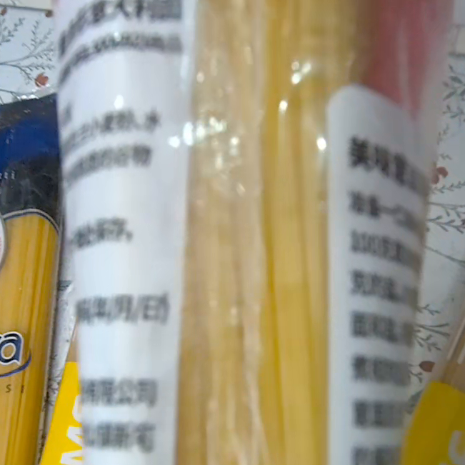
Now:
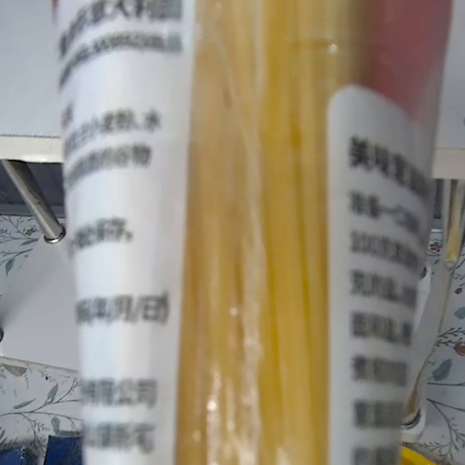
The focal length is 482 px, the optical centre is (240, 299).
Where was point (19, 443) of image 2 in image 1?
out of view
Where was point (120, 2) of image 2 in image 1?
moved
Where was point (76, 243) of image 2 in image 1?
moved
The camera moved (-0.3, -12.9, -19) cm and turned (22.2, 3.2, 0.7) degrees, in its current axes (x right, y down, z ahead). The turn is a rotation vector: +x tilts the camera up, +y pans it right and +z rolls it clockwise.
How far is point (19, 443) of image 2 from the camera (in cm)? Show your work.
In image 1: out of view, so can't triangulate
Depth by eye ~ 54.8 cm
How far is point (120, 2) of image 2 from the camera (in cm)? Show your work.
In image 1: it moved, so can't triangulate
Depth by eye ~ 5.8 cm
